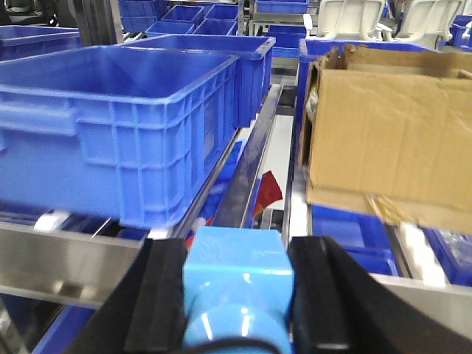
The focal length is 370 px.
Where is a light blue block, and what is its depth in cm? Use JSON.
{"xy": [234, 276], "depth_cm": 9.8}
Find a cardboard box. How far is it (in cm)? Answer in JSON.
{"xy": [391, 140], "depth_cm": 43.9}
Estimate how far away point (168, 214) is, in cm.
42.9
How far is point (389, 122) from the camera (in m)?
0.433
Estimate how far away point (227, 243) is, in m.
0.111
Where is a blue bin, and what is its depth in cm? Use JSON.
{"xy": [118, 118], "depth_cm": 38.3}
